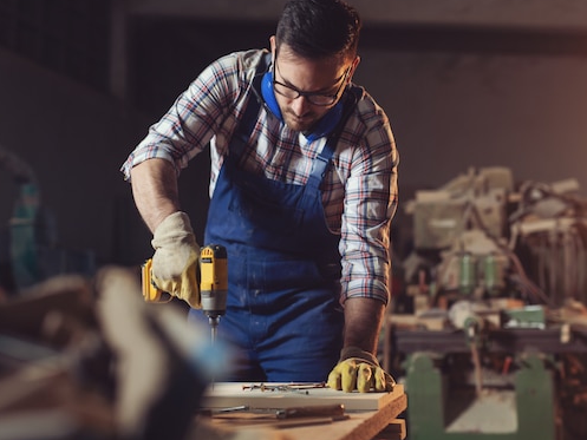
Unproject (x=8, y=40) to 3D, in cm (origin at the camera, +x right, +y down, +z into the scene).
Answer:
(-224, -141, 743)

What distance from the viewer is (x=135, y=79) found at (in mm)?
9919

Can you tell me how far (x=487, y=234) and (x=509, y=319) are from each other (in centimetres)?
111

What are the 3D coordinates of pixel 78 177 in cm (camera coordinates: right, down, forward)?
(-194, -38, 856)

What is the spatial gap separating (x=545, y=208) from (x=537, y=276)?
0.45m

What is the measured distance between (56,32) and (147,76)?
1.94m

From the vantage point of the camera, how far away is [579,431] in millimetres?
4985

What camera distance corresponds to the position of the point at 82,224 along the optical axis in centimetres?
861

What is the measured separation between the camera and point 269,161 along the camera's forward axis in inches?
106

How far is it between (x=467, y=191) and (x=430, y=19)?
12.7 feet

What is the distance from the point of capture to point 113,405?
0.74 meters

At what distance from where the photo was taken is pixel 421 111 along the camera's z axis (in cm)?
1147

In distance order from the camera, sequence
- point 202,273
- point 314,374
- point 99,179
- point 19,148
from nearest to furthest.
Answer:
point 202,273
point 314,374
point 19,148
point 99,179

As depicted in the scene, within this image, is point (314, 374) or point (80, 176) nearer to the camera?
point (314, 374)

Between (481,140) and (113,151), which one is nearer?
(113,151)

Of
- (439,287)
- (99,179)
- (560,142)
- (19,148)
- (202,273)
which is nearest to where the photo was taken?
(202,273)

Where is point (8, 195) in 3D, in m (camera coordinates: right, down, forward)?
(-2.16, -0.19, 7.20)

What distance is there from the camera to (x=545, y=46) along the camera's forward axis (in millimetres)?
10922

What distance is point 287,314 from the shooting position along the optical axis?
8.48 feet

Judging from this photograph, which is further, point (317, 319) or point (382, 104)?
point (382, 104)

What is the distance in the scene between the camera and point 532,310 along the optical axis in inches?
186

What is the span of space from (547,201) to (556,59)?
5480mm

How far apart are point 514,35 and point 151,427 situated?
10.5 meters
